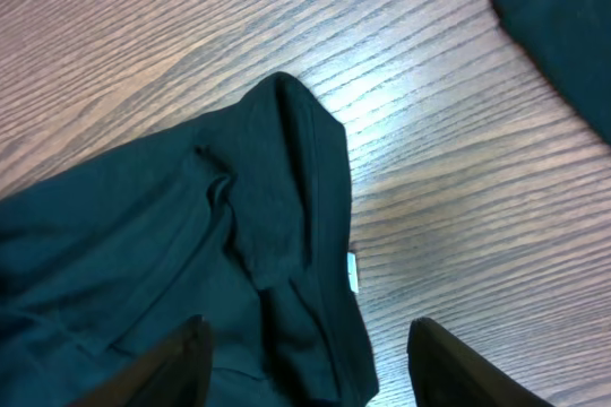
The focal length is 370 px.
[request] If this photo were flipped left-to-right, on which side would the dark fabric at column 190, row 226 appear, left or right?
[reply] Right
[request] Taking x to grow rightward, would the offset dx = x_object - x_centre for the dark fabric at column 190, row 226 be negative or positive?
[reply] Negative
